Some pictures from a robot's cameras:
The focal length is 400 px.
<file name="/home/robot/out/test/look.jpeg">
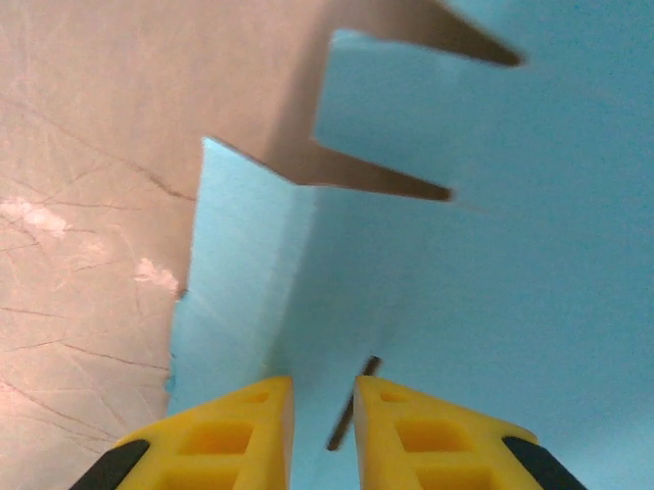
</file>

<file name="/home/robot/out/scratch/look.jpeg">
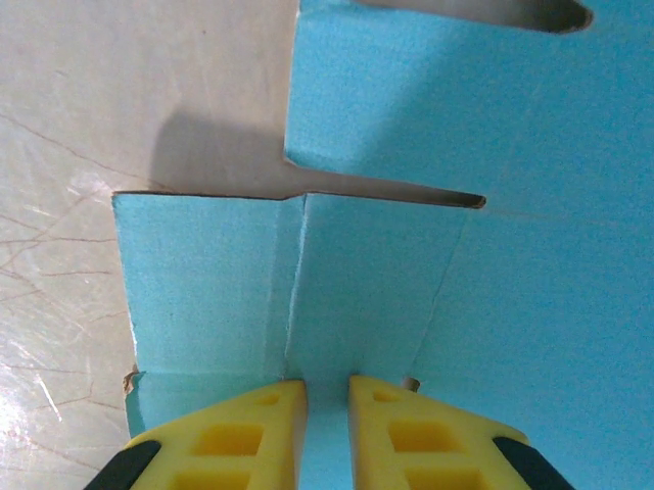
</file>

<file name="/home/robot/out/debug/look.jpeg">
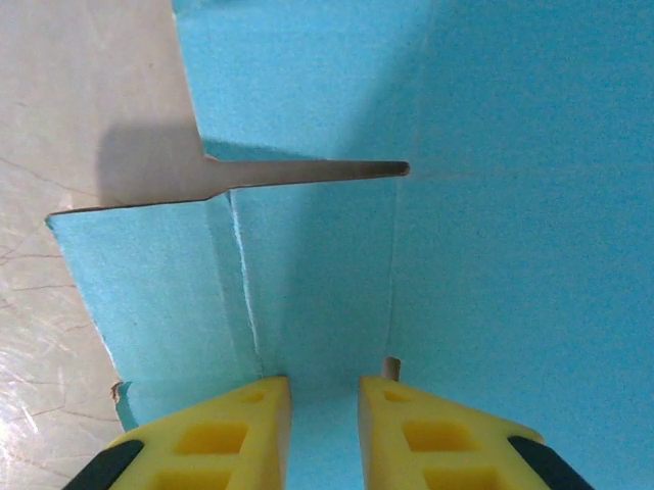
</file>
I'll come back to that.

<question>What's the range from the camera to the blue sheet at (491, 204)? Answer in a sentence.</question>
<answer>The blue sheet at (491, 204) appears at a camera distance of 7.3 cm.</answer>
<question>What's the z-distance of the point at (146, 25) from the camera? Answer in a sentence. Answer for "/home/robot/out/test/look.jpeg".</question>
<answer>Relative to the camera, the point at (146, 25) sits at a depth of 8.0 cm.</answer>
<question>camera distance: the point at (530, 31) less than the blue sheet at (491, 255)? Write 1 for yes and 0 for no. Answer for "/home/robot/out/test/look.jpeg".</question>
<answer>1</answer>
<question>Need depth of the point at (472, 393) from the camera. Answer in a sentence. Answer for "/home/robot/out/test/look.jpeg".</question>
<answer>The photo places the point at (472, 393) at a depth of 14.3 cm.</answer>
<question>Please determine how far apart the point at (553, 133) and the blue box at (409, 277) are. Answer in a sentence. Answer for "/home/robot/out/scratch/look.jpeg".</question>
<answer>As the crow flies, the point at (553, 133) to the blue box at (409, 277) is 3.4 cm.</answer>
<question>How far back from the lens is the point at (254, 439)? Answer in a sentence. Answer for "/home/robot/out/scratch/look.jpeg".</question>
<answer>The z-distance from the camera to the point at (254, 439) is 7.0 cm.</answer>
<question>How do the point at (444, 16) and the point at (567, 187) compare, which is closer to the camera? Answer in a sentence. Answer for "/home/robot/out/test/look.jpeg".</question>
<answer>Between the point at (444, 16) and the point at (567, 187), the one closer to the camera is the point at (444, 16).</answer>
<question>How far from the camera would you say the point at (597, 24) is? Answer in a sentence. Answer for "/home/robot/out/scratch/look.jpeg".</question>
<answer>Along the camera's viewing axis, the point at (597, 24) is 5.7 cm out.</answer>
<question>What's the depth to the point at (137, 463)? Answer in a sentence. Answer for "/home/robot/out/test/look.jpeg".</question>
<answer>The estimated depth of the point at (137, 463) from the camera is 5.8 cm.</answer>
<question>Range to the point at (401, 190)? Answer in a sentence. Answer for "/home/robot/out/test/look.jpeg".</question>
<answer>The photo places the point at (401, 190) at a depth of 10.9 cm.</answer>
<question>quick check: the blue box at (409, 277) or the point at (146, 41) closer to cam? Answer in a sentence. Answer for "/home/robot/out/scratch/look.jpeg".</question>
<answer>Between the blue box at (409, 277) and the point at (146, 41), the one that comes first in depth is the point at (146, 41).</answer>
